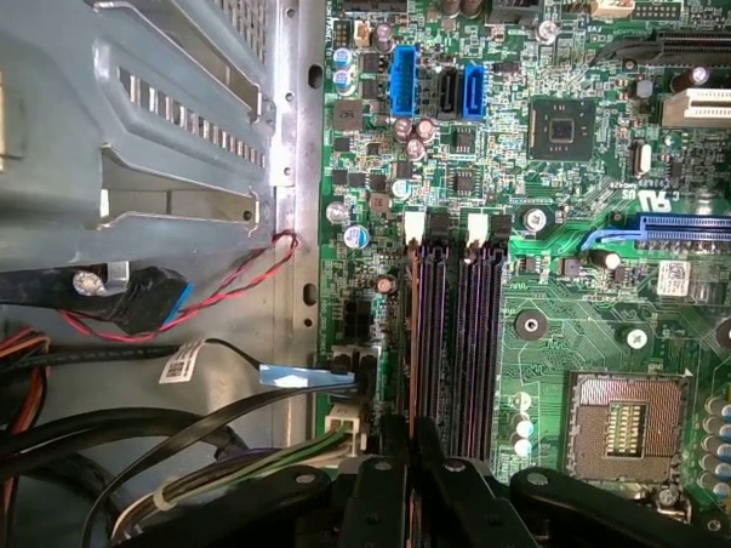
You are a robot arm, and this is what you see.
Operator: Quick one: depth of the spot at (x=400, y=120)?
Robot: 16.4 cm
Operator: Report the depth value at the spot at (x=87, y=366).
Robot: 20.1 cm
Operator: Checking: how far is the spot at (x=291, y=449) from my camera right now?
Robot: 14.5 cm
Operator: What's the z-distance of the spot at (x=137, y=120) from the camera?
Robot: 8.8 cm
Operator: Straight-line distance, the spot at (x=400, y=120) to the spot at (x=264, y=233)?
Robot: 6.4 cm
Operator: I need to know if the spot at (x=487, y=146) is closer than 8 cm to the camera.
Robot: nope
